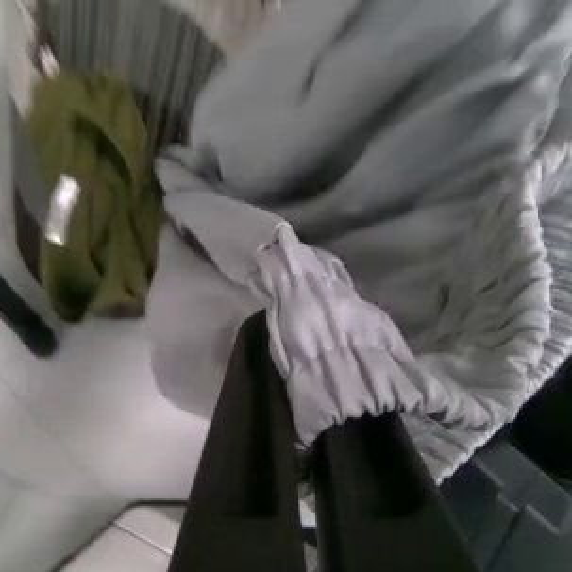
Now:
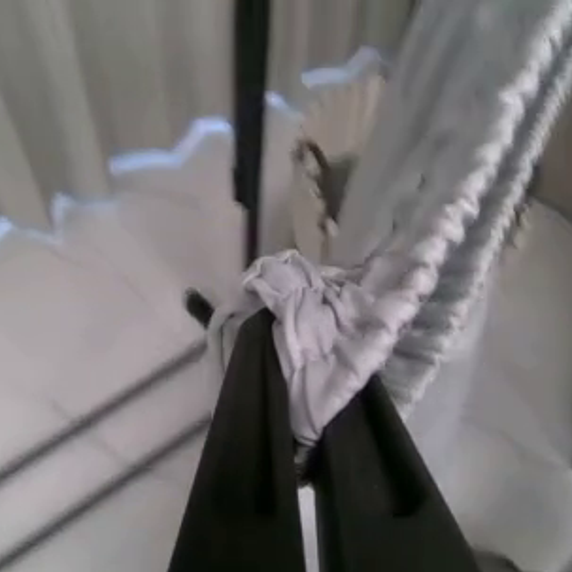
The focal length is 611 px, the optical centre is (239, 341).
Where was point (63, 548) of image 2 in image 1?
out of view
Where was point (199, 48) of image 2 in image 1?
out of view
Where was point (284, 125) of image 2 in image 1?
out of view
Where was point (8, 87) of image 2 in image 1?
out of view
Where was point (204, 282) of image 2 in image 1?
out of view
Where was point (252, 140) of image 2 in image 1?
out of view
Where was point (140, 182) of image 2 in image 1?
out of view
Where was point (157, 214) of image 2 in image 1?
out of view
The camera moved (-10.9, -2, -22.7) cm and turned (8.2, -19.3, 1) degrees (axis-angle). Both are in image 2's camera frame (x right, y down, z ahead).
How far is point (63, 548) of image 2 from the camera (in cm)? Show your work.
Match in image 1: out of view, so can't triangulate
Depth: about 106.0 cm
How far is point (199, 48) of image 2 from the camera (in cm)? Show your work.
Match in image 1: out of view, so can't triangulate
Depth: about 143.8 cm
